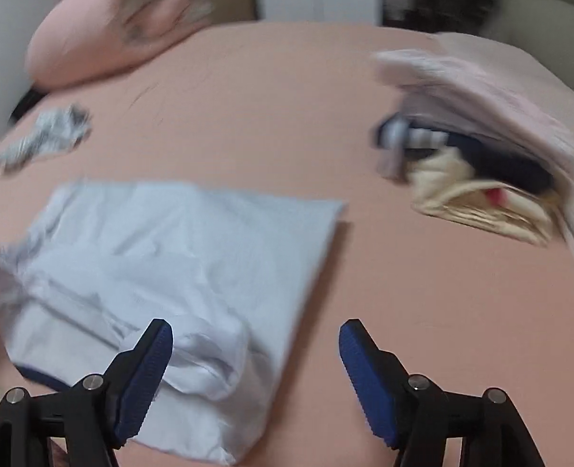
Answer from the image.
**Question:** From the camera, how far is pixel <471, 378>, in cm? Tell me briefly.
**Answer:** 18.0 cm or so.

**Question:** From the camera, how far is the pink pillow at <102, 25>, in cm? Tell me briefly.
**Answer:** 55.2 cm or so.

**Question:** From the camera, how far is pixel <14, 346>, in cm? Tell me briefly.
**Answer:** 20.0 cm or so.

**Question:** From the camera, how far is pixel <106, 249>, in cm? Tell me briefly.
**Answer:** 25.8 cm or so.

